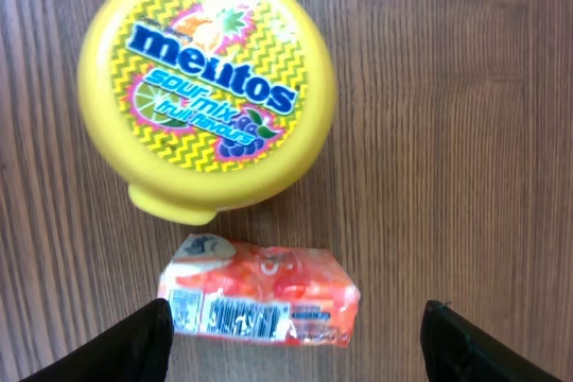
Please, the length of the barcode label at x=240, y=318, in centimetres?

3cm

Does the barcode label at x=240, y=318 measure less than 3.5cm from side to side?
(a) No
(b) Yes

(b)

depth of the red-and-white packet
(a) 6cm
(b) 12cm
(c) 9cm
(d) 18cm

(b)

